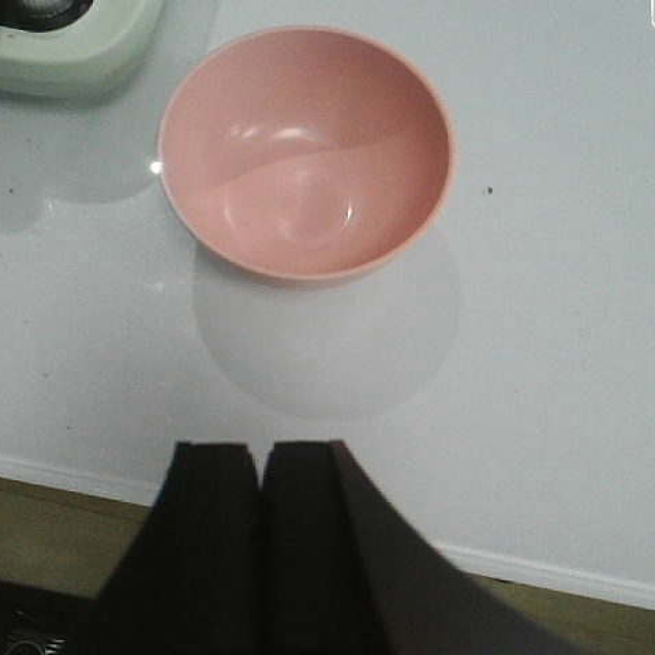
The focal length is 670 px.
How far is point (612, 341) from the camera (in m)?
0.330
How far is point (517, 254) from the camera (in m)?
0.348
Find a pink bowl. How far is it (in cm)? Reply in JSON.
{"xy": [304, 149], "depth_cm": 34.6}
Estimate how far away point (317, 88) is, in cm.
33.9
